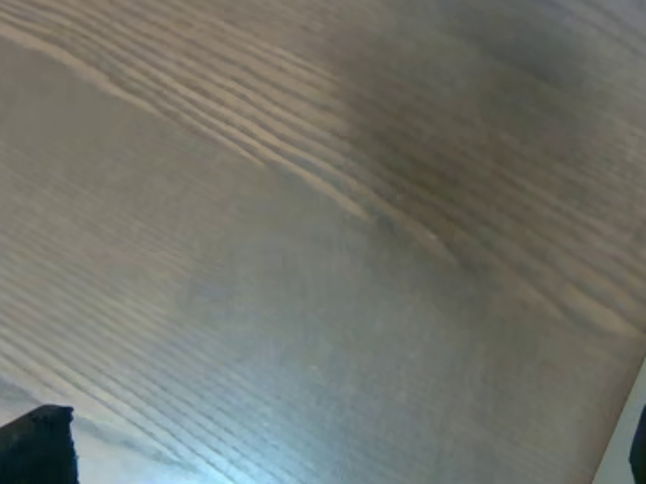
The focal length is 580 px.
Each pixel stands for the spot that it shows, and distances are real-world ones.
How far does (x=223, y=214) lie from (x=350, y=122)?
10.2 centimetres

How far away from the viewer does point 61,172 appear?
0.382m

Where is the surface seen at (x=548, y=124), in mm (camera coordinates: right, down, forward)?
(150, -78, 381)

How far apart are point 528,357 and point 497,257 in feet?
0.210

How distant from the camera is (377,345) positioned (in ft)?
1.171

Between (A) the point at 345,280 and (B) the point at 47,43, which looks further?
(B) the point at 47,43

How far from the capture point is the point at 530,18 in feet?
1.298

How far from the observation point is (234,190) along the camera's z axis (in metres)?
0.377

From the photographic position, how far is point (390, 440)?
0.347 metres

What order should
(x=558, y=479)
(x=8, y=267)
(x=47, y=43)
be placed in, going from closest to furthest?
(x=558, y=479)
(x=8, y=267)
(x=47, y=43)

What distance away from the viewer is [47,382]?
35.7cm

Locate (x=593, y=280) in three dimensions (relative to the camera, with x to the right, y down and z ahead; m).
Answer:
(0.170, 0.024, 0.361)

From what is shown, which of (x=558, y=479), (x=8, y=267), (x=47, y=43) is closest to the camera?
(x=558, y=479)

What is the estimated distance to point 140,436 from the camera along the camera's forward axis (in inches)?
13.79

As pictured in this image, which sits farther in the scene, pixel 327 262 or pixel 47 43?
pixel 47 43

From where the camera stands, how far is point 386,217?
0.371 metres

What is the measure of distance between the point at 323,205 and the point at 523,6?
19.9 cm

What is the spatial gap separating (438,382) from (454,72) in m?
0.204

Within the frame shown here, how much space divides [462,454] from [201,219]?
0.703 feet

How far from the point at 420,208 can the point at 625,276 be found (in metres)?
0.136

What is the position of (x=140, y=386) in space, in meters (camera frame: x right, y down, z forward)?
(-0.109, 0.087, 0.355)

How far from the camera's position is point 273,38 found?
0.396 m

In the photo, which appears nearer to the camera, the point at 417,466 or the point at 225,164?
the point at 417,466
